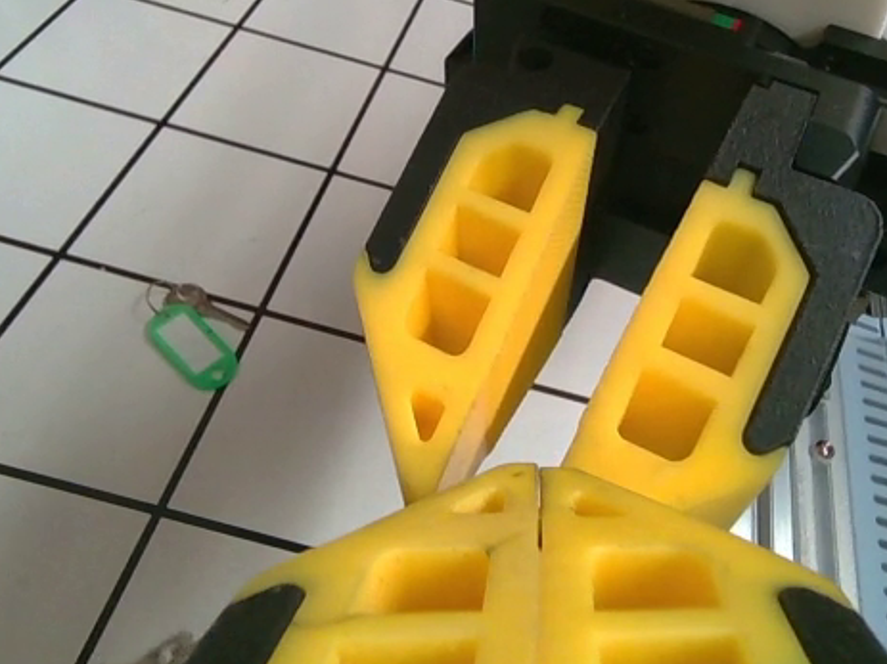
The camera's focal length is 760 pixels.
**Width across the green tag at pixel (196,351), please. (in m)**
Roughly 0.023m.

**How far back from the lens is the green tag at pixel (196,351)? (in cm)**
Roughly 34.3cm.

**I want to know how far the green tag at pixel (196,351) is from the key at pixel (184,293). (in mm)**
Roughly 33mm.

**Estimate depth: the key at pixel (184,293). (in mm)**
Roughly 361mm.

